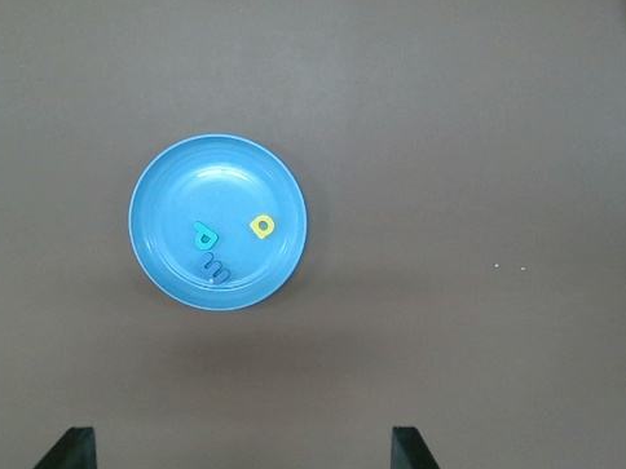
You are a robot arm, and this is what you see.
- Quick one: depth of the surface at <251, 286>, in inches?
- 22.6in
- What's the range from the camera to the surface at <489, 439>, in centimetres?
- 64.5cm
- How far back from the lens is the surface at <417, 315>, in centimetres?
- 61.2cm
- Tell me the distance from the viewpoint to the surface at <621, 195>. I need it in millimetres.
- 613mm
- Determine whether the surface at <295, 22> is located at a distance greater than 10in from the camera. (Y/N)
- Y
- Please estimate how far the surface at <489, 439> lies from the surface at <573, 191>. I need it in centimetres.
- 32.4cm
